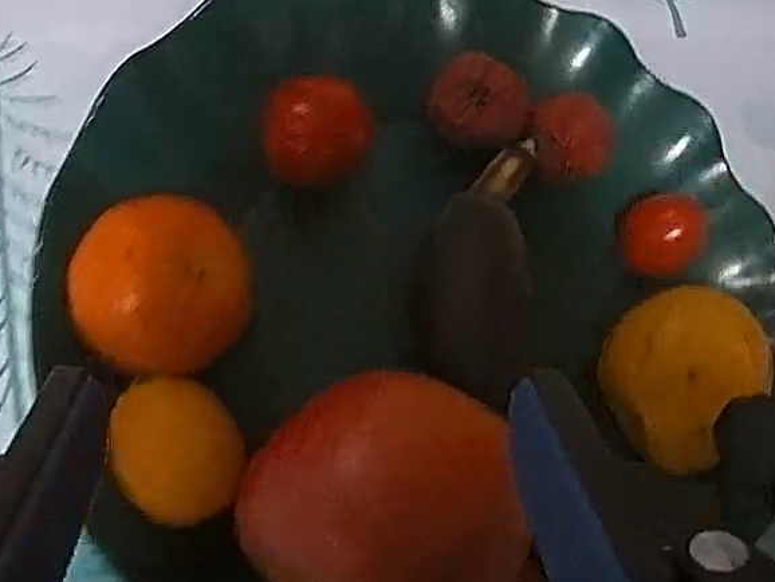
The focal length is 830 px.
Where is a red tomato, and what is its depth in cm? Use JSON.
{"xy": [319, 125], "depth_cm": 22.7}
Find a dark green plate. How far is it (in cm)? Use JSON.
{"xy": [170, 120], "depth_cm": 23.3}
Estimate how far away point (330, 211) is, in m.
0.247
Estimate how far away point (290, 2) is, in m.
0.254
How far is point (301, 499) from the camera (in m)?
0.161
